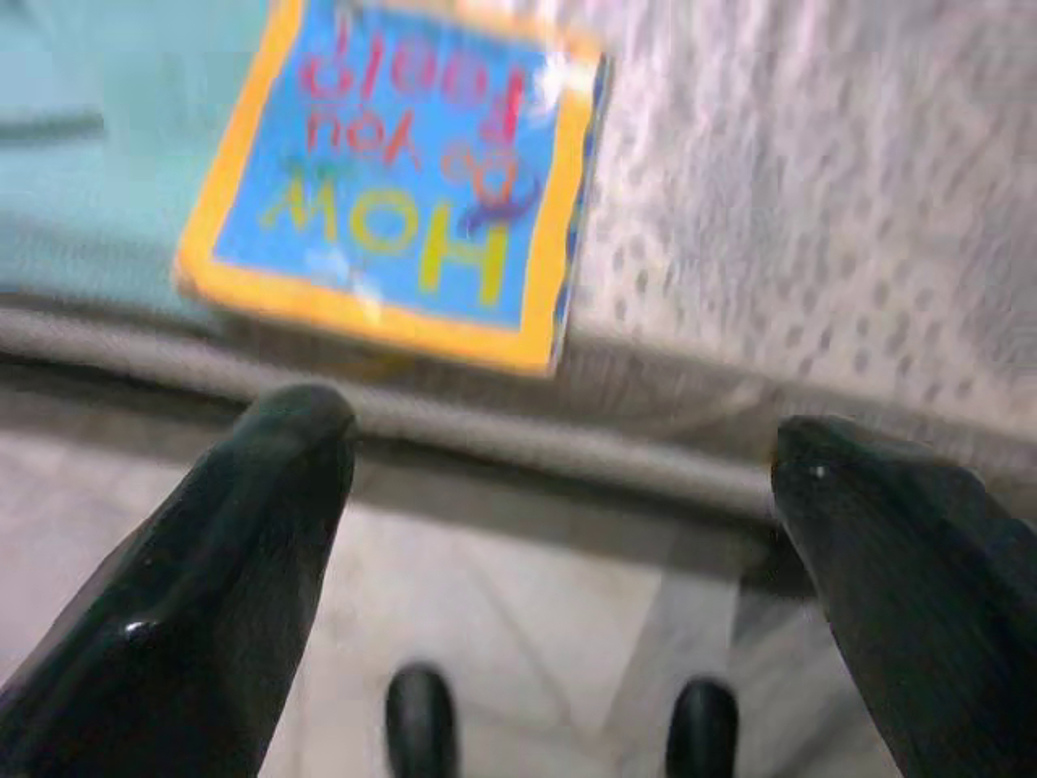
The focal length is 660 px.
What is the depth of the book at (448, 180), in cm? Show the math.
True size ≈ 17.0 cm
Edge pixels: (224, 134), (581, 208)
Size in pixels = √((581 − 224)² + (208 − 134)²) = 365 px
Distance = focal length × true size ÷ size in pixels = 660 × 17.0 ÷ 365 = 30.7 cm
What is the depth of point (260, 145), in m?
0.304
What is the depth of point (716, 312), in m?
0.308
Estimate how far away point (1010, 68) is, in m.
0.351
